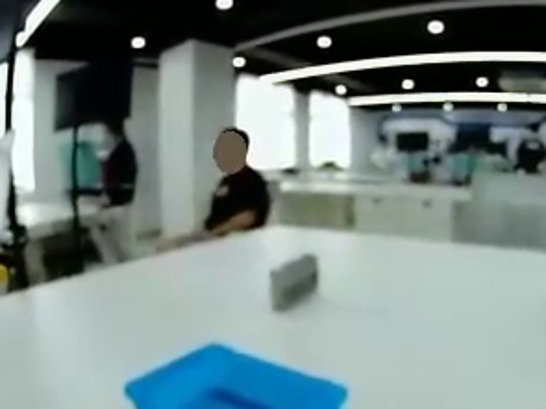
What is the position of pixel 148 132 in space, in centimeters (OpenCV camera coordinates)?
(-150.5, -87.2, 451.9)

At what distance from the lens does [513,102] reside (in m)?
4.41

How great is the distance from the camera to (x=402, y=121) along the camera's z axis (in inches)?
207.68

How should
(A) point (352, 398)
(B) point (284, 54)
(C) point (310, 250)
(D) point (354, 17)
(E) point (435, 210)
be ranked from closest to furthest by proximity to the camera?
(A) point (352, 398)
(C) point (310, 250)
(E) point (435, 210)
(D) point (354, 17)
(B) point (284, 54)

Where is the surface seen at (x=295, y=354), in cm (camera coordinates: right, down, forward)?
(2.5, 19.0, 47.2)

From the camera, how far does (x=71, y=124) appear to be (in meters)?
1.79

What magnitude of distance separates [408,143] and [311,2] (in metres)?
2.62

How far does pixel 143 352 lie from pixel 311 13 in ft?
12.55

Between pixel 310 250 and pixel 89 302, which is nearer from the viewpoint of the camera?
pixel 89 302

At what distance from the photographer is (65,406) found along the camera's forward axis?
1.139 feet

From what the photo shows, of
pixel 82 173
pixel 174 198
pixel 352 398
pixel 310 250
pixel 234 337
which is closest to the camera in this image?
pixel 352 398

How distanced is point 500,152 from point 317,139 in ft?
8.43

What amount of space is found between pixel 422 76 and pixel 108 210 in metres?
4.47

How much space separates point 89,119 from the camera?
1.77 meters

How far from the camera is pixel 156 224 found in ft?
15.02

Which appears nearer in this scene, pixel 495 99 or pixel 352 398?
pixel 352 398

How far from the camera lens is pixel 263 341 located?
0.52 metres

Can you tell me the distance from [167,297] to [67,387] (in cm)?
32.9

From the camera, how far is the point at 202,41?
13.081ft

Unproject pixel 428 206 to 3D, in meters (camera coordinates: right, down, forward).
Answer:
(1.073, 0.004, 2.573)

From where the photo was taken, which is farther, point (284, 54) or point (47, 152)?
point (284, 54)

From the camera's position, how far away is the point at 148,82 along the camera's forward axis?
4.50 m

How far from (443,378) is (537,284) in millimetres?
446
